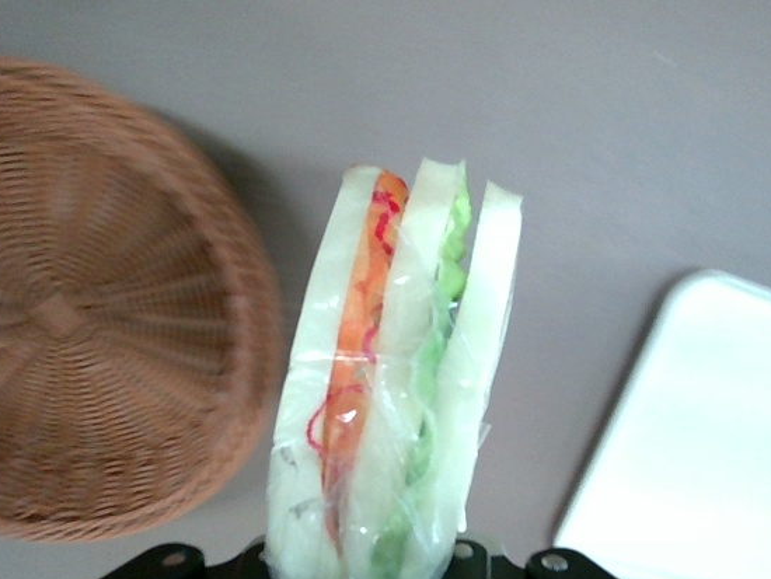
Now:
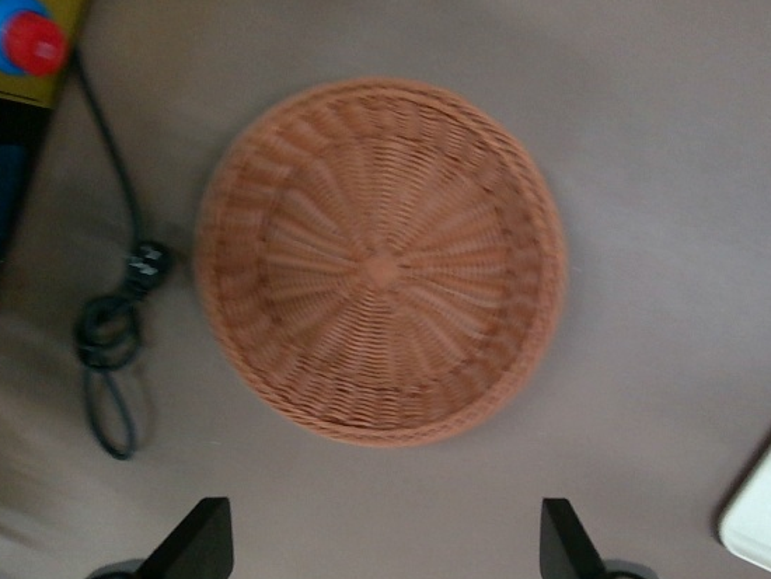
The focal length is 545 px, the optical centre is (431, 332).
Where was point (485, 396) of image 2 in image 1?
[215, 458]
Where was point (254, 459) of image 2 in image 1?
out of view
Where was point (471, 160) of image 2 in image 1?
[125, 155]
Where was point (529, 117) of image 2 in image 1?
[207, 84]
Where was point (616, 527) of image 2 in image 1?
hidden
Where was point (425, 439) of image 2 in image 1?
[156, 522]
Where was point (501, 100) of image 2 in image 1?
[163, 66]
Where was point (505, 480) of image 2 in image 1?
hidden
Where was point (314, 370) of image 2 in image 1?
[11, 453]
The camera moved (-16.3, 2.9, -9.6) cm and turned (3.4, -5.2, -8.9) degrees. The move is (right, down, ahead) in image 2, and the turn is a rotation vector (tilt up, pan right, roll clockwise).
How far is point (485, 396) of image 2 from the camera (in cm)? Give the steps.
Same point in image 1: (215, 458)
Lens distortion: small
Without the rotation = (215, 458) rotated by (-3.4, 5.2, 8.9) degrees = (249, 457)
Disparity in x = 249 − 485 = -236 px
Pixels from centre = 249 − 431 = -182 px
Depth = (focal length × move right − pixels from centre × move ahead) / disparity = (545 × (-16.3) − (-182) × (-9.6)) / (-236) = (-8883.5 − 1747.2) / (-236) = -10630.7 / (-236) = 45.0 cm
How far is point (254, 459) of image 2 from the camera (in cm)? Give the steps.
Same point in image 1: out of view, so can't triangulate
Depth ≈ 54.2 cm
